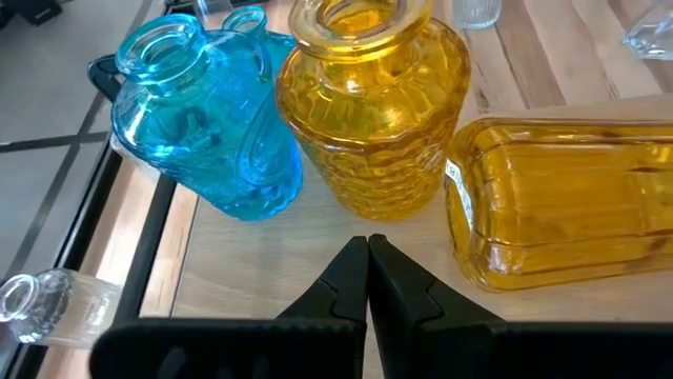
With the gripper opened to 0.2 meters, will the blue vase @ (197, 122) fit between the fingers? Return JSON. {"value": true}
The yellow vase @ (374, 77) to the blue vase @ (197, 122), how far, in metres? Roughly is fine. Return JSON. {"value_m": 0.07}
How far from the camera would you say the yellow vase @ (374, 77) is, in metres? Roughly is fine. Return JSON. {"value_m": 0.11}
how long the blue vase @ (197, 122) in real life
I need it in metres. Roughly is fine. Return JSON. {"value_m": 0.09}
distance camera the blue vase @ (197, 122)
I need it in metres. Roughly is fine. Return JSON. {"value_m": 0.13}
